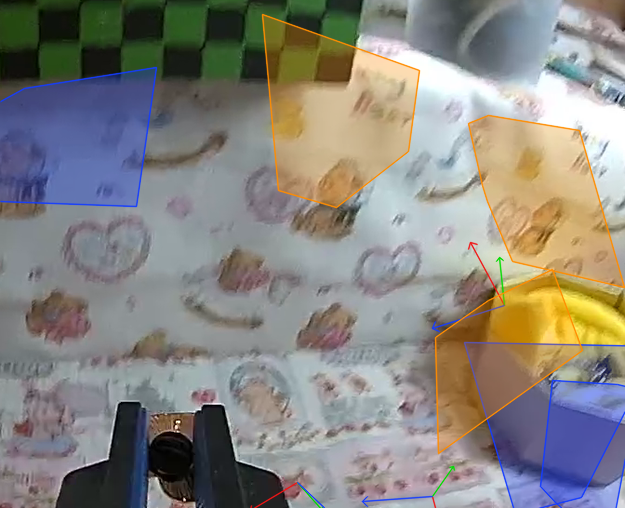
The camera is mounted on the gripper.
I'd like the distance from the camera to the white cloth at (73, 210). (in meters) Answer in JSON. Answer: {"result_m": 0.211}
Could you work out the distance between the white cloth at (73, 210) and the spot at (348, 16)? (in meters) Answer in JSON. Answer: {"result_m": 0.128}
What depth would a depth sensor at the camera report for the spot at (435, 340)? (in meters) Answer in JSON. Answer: {"result_m": 0.320}
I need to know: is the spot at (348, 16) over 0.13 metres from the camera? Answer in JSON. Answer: {"result": true}
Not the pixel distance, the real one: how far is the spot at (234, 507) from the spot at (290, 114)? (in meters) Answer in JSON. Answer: {"result_m": 0.165}
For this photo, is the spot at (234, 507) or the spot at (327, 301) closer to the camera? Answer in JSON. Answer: {"result": "spot at (234, 507)"}
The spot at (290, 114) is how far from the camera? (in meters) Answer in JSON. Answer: {"result_m": 0.218}
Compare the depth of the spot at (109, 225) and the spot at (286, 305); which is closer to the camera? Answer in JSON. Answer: {"result": "spot at (109, 225)"}
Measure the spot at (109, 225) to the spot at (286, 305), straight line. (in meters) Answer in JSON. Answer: {"result_m": 0.094}
